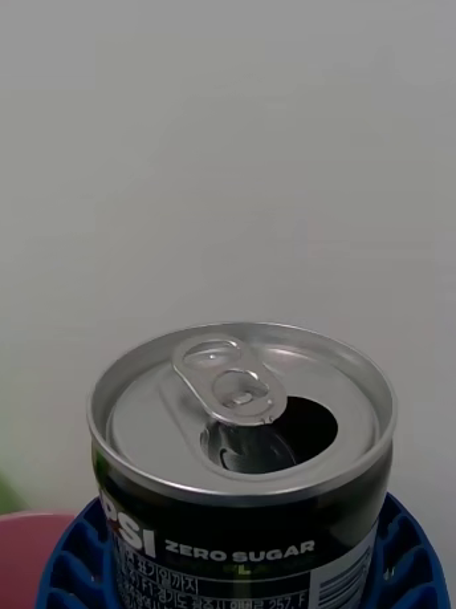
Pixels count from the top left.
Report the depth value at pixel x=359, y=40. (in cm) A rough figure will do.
18 cm
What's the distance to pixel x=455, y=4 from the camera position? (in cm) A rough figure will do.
16 cm
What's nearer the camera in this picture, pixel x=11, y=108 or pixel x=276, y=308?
Pixel x=276, y=308
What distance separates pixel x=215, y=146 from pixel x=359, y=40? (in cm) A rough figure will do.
7 cm
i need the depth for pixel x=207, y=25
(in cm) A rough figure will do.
21 cm
